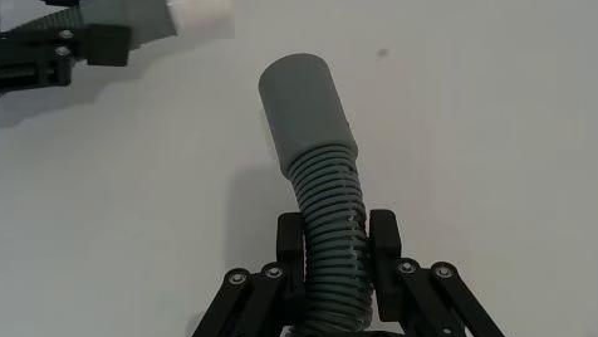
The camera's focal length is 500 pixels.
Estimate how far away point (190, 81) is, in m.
0.228
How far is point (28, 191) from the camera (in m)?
0.205
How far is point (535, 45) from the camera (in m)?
0.233
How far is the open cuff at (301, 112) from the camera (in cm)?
18.7
